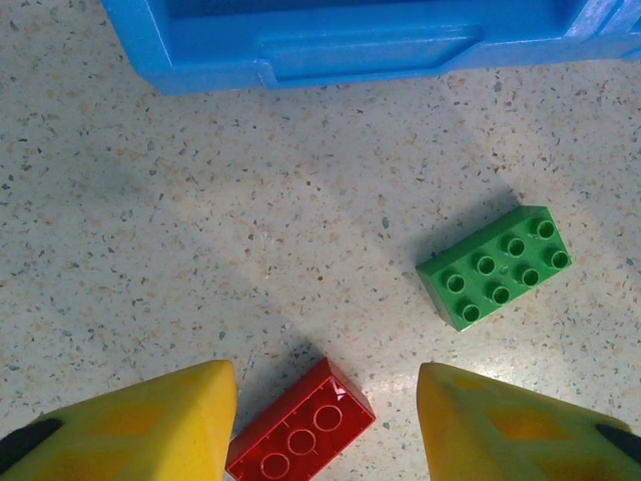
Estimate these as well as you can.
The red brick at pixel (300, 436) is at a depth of 0.175 metres.
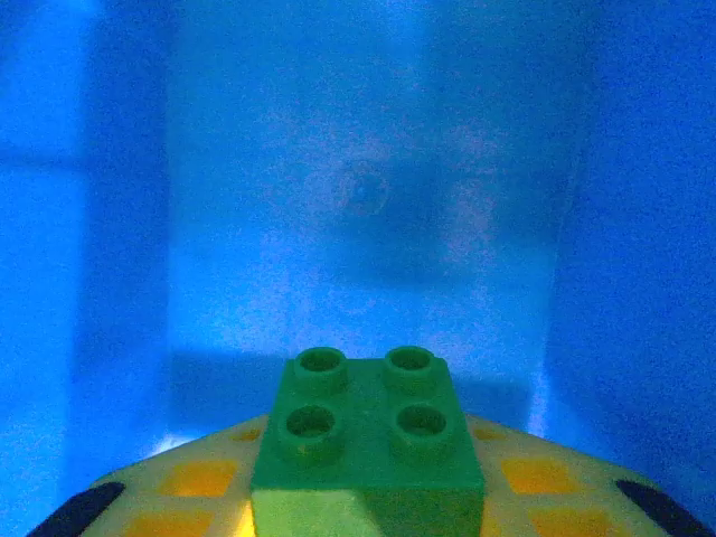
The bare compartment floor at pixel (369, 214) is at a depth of 0.137 metres.
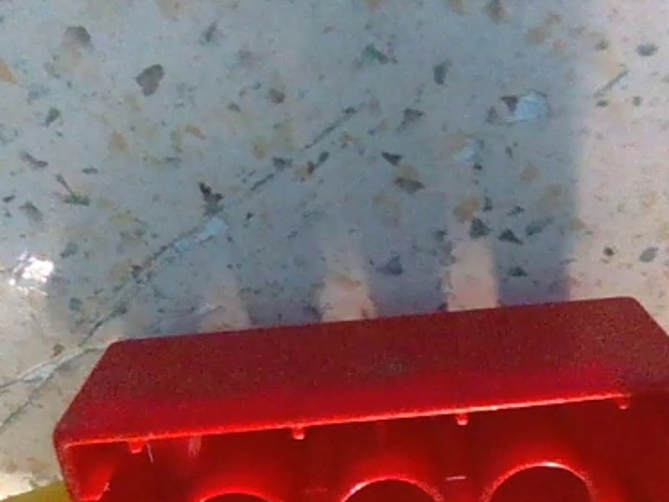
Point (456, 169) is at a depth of 0.084 metres.
